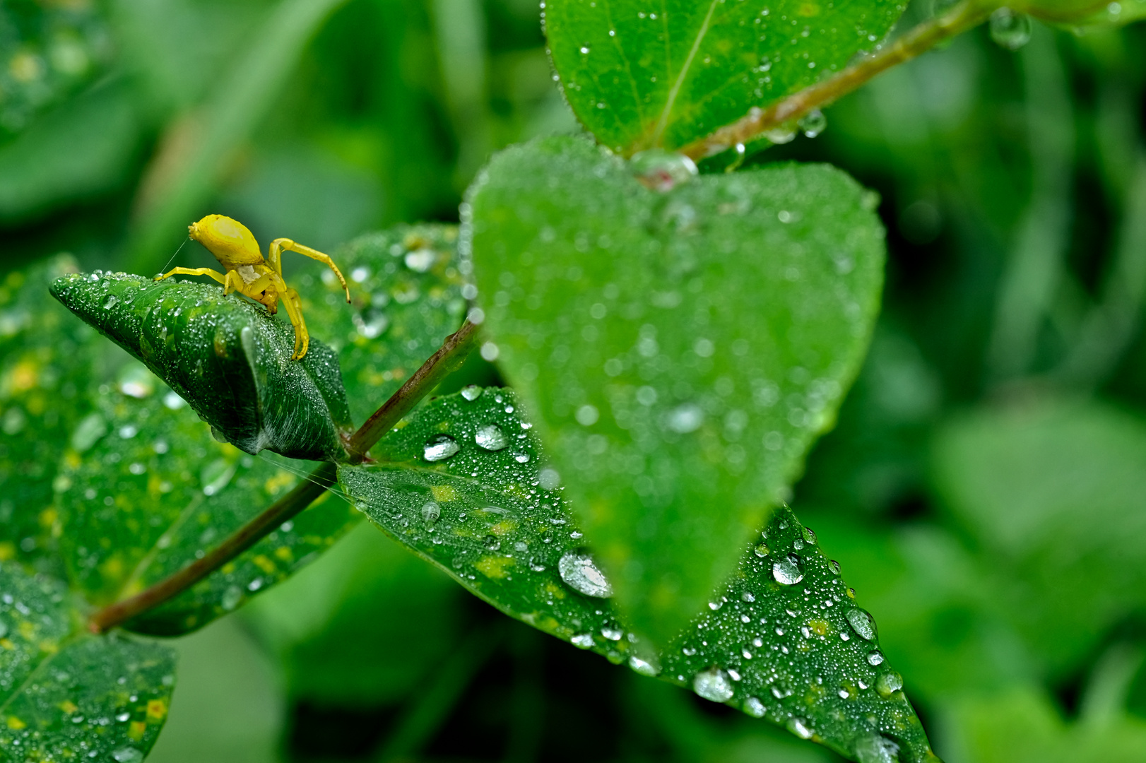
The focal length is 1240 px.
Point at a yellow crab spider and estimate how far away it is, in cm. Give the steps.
Pixel: (256, 269)
Edges: (189, 226), (347, 302)
Apparent size = √((347 - 189)² + (302 - 226)²) = 175 px
Real size ≈ 1.0 cm
Distance from the camera = focal length × real size / apparent size = 1240 × 1.0 / 175 = 7.1 cm
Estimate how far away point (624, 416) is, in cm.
5.1
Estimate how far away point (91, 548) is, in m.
0.089
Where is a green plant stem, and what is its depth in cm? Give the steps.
Pixel: (300, 493)
Edges: (90, 630), (475, 331)
Apparent size = √((475 - 90)² + (630 - 331)²) = 487 px
Real size ≈ 2.9 cm
Distance from the camera = focal length × real size / apparent size = 1240 × 2.9 / 487 = 7.4 cm
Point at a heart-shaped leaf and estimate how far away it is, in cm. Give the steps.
Pixel: (564, 593)
Edges: (376, 451), (935, 759)
Apparent size = √((935 - 376)² + (759 - 451)²) = 638 px
Real size ≈ 3.5 cm
Distance from the camera = focal length × real size / apparent size = 1240 × 3.5 / 638 = 6.8 cm
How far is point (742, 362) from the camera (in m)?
0.052
